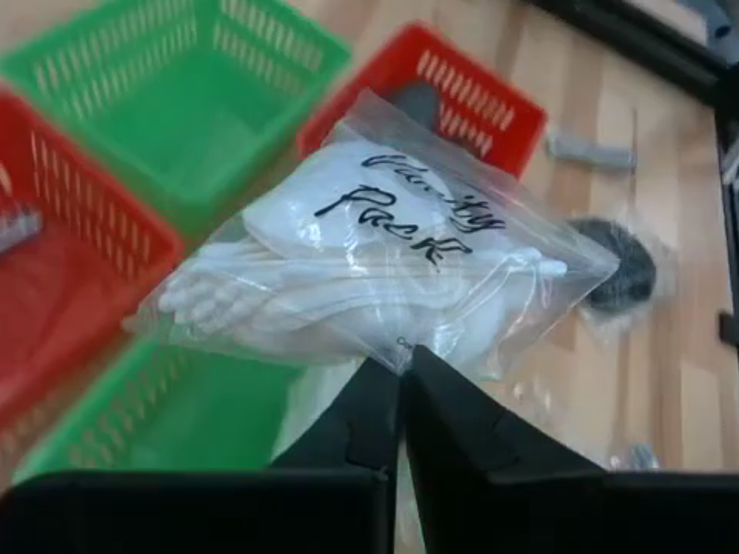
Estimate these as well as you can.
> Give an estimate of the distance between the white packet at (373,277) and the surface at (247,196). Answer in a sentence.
The actual distance between the white packet at (373,277) and the surface at (247,196) is close to 20.6 centimetres.
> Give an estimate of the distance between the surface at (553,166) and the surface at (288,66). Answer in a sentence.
The actual distance between the surface at (553,166) and the surface at (288,66) is close to 22.4 centimetres.
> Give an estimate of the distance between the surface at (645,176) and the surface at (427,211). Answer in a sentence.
The actual distance between the surface at (645,176) and the surface at (427,211) is close to 40.3 centimetres.
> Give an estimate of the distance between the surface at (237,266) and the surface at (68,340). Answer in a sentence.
The actual distance between the surface at (237,266) and the surface at (68,340) is close to 10.7 centimetres.
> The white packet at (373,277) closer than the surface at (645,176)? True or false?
True.
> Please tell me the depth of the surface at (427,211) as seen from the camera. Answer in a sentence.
Along the camera's viewing axis, the surface at (427,211) is 12.3 centimetres out.
